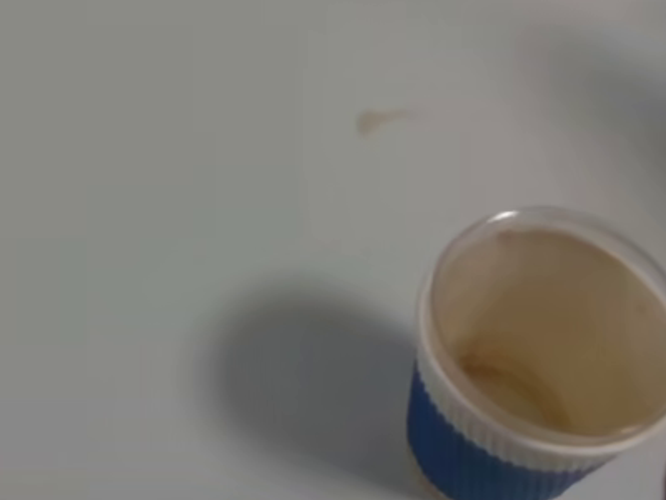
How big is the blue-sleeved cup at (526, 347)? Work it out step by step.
True size ~ 7.1 cm
Edges: (456, 236), (601, 464)
Size in the image = sqrt((601 - 456)**2 + (464 - 236)**2) = 270 px
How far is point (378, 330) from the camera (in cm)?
36.7
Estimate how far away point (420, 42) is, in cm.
44.7
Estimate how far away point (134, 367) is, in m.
0.36
